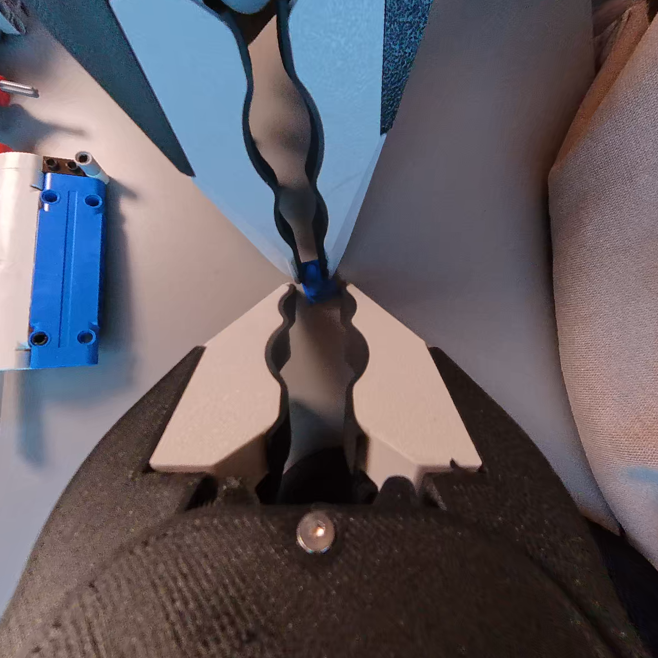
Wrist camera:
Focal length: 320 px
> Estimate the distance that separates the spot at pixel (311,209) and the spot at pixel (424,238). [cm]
approximately 5.9 cm
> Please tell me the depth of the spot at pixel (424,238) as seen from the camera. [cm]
approximately 15.9 cm
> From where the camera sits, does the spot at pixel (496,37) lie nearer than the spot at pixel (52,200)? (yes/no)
no
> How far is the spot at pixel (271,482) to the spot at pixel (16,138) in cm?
approximately 21.2 cm
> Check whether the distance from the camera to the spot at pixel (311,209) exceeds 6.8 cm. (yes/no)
yes
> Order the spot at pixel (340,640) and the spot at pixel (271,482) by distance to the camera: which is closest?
the spot at pixel (340,640)
